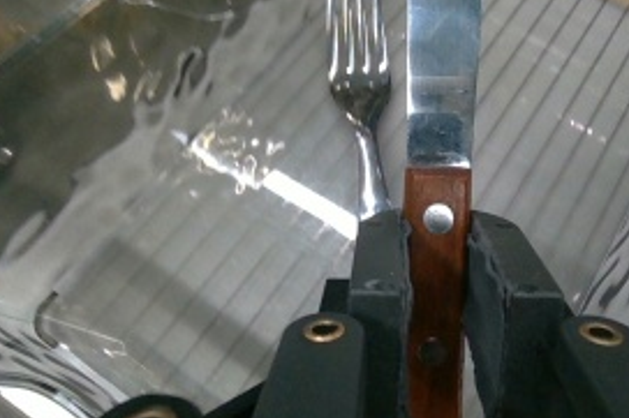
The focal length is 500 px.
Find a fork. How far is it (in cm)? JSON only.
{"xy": [354, 21], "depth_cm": 20.9}
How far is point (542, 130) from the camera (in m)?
0.196
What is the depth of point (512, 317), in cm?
6.9
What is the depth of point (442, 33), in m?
0.079
